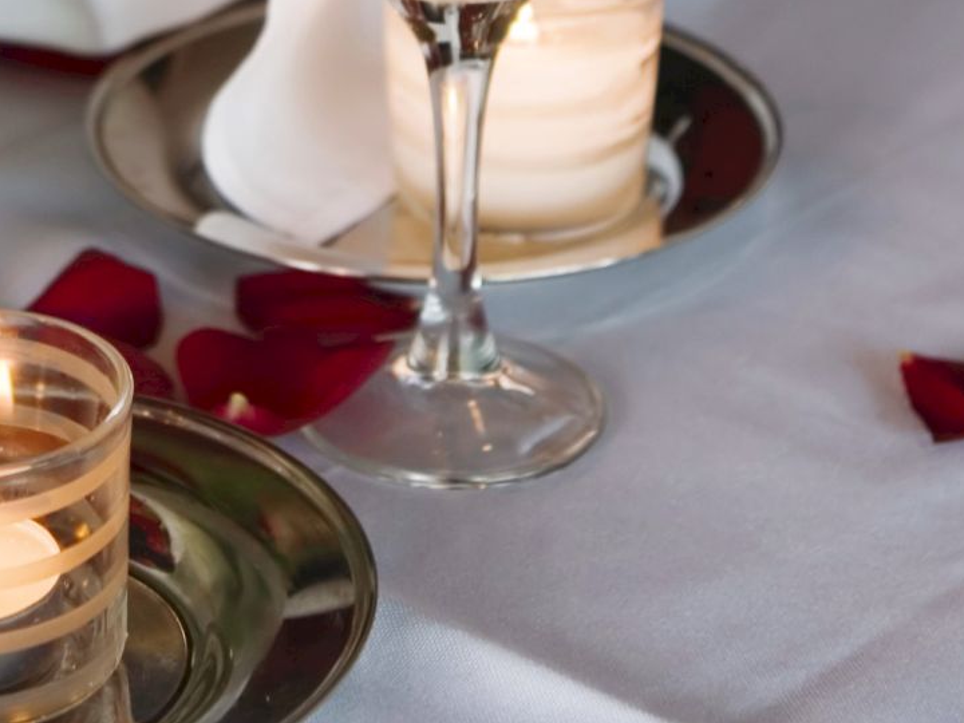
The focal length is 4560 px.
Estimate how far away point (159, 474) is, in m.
0.800
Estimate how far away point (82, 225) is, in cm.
91.5
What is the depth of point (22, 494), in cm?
71.6
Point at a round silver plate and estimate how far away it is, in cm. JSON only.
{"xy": [395, 238], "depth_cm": 90.4}
